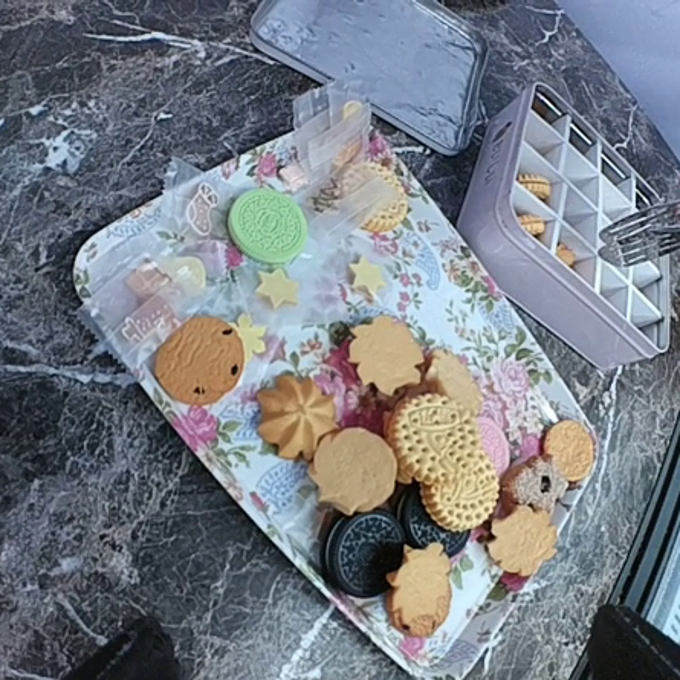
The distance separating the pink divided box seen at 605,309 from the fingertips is 11.9 inches.
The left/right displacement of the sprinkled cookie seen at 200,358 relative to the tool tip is 3.3 inches to the left.
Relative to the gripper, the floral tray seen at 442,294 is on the right.
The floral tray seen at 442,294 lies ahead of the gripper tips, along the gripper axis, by 10.1 inches.
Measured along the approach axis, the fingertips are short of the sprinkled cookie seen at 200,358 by 6.1 inches.
